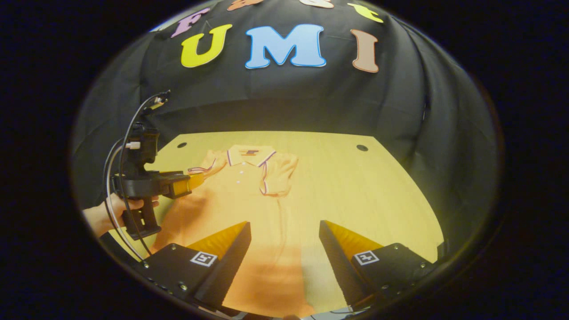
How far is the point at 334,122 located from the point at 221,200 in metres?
0.604

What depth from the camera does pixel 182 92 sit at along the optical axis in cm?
52.0

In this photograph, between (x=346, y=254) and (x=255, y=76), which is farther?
(x=255, y=76)

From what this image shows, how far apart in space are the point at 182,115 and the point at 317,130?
0.745 meters

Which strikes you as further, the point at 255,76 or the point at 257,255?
the point at 255,76

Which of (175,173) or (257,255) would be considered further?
(175,173)

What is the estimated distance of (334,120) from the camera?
0.626 metres

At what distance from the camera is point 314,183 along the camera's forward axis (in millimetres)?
373

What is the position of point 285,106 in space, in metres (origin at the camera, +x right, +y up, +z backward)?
(0.000, 0.293, -0.595)

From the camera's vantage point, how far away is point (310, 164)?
1.463ft

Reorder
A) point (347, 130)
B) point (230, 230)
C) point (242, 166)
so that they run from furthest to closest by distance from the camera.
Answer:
point (347, 130), point (242, 166), point (230, 230)

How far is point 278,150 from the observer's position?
20.31 inches

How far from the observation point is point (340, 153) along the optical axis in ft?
1.655

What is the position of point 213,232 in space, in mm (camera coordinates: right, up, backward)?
(-151, -164, -237)

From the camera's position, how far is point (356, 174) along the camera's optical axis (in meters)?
0.400

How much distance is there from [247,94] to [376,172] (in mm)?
632

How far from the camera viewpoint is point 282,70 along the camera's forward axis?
48.9 centimetres

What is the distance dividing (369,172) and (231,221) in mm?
427

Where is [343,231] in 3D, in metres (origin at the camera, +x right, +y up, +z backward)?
(0.056, -0.073, -0.112)

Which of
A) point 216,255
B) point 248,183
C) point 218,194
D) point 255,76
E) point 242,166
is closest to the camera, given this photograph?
point 216,255

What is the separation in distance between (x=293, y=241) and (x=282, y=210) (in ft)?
0.280

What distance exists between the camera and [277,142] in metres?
0.570

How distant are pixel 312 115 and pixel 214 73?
53.7cm
